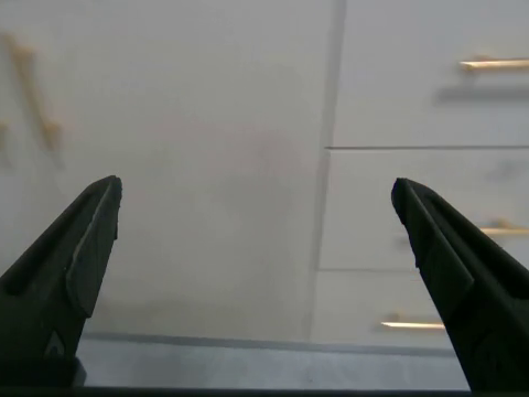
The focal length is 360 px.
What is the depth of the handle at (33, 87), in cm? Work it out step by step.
Physical size ≈ 13.4 cm
Edges: (17, 41), (55, 147)
Size in the image = sqrt((55 - 17)^2 + (147 - 41)^2) = 113 px
Distance from the camera = focal length * physical size / size in the image = 360 * 13.4 / 113 = 42.7 cm
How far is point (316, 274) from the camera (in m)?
0.59
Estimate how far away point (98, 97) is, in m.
0.43
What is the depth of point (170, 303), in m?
0.70
